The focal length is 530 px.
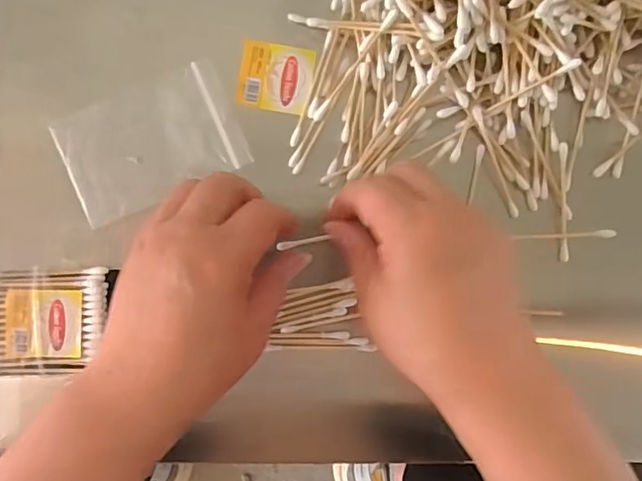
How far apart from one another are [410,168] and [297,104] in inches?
3.50

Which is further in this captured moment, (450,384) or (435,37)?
(435,37)

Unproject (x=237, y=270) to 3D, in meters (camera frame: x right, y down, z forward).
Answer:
(-0.039, 0.014, 0.240)

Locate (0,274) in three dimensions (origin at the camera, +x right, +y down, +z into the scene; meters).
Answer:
(-0.186, 0.020, 0.294)

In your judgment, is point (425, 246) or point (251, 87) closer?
point (425, 246)

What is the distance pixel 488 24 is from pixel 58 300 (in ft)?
0.939

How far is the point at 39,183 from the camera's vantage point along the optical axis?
0.302 metres

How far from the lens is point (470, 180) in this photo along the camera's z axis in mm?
325

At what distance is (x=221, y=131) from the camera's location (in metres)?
0.309

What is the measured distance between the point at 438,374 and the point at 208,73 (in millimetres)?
212

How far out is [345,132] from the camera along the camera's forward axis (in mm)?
316

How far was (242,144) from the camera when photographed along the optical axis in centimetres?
31.1

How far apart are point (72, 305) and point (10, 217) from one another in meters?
0.065

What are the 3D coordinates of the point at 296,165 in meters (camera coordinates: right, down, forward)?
(-0.015, -0.045, 0.315)

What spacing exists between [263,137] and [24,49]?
146 millimetres

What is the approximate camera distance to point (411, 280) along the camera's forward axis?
0.240 metres

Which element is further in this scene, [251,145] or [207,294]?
[251,145]

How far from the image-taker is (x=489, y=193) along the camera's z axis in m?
0.326

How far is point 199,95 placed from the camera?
12.20 inches

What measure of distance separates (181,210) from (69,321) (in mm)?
106

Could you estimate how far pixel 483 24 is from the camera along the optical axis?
0.295 meters
